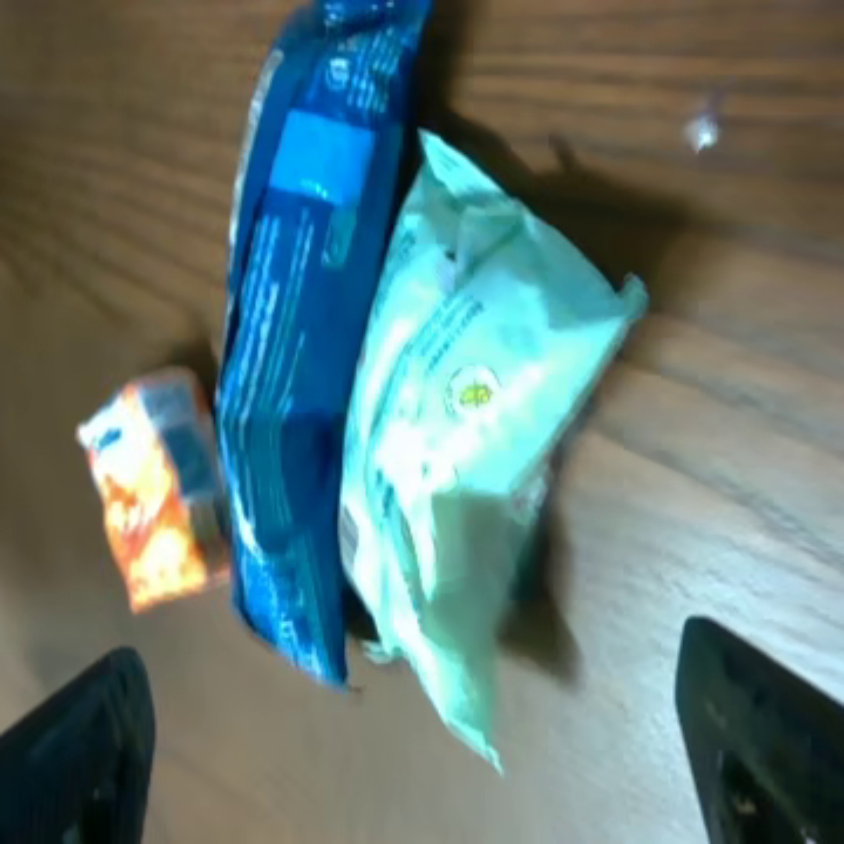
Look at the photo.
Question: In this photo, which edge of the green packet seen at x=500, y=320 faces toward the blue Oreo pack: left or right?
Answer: left

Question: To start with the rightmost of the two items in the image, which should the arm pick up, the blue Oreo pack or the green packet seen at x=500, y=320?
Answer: the green packet

